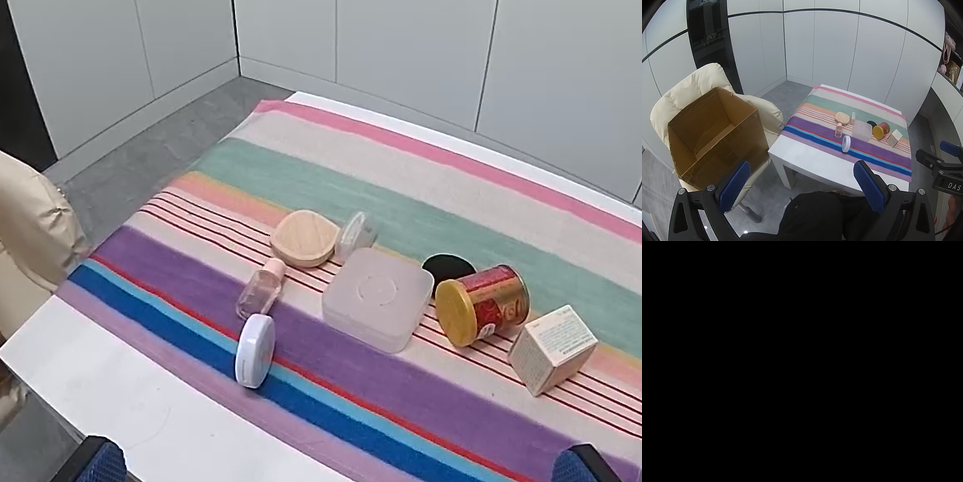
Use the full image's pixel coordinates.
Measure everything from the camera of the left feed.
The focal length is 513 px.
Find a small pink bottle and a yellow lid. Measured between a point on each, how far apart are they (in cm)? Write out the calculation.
Small pink bottle: at (260, 289), depth ≈ 44.4 cm
Yellow lid: at (456, 313), depth ≈ 40.6 cm
Difference across the image ≈ 16.4 cm
Depth difference = 44.4 - 40.6 = 3.8 cm
Straight-line distance = √(difference across the image² + depth difference²) = √(16.4² + 3.8²) = 16.8 cm
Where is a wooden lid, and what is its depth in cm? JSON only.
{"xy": [305, 237], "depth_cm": 49.0}
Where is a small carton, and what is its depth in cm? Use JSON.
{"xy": [553, 347], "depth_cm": 36.6}
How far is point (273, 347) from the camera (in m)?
0.406
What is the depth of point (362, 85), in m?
1.441
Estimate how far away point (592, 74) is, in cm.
99.5
